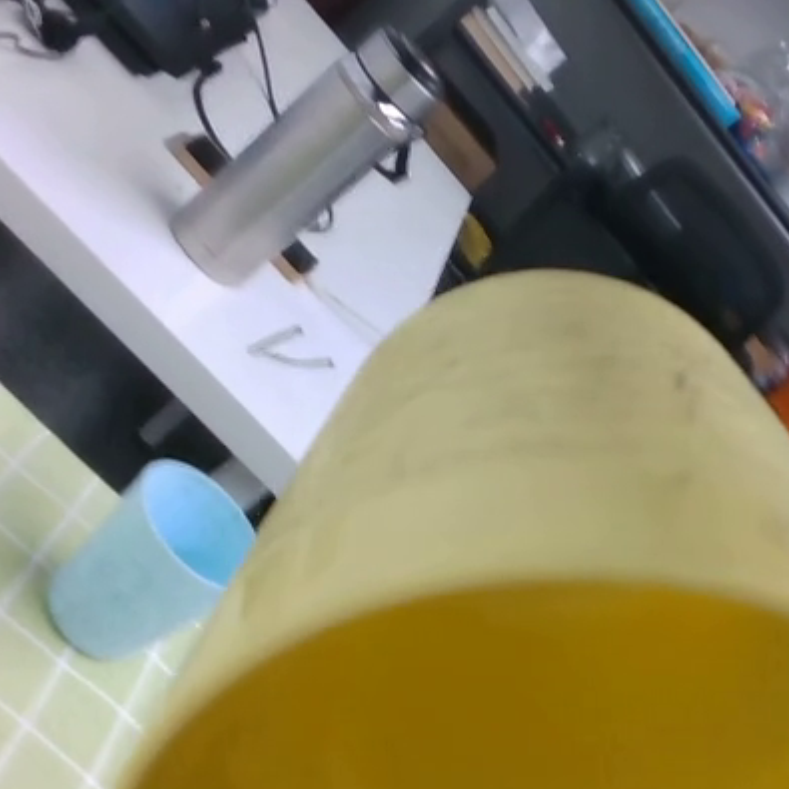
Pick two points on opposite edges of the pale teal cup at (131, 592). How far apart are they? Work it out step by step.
True size ~ 14.3 cm
Opposite edges: (81, 651), (222, 488)
Size in the image = sqrt((222 - 81)**2 + (651 - 488)**2) = 216 px
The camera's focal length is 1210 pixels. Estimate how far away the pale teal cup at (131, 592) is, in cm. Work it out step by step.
Distance from the camera = focal length * true size / size in the image = 1210 * 14.3 / 216 = 80.1 cm
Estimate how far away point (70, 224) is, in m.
1.018
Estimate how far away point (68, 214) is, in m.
1.025
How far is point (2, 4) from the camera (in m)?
1.183
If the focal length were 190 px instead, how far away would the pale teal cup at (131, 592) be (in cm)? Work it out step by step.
Distance from the camera = focal length * true size / size in the image = 190 * 14.3 / 216 = 12.6 cm
